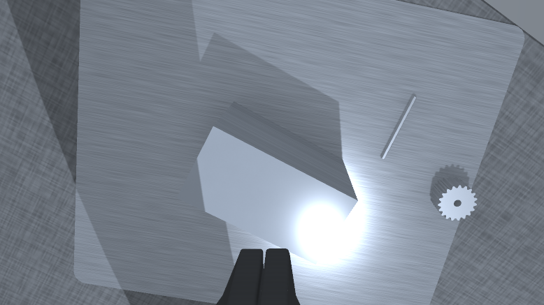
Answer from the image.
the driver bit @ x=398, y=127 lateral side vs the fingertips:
Right.
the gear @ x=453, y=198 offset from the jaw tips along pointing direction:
18.0 cm.
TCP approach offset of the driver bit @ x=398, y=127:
19.5 cm.
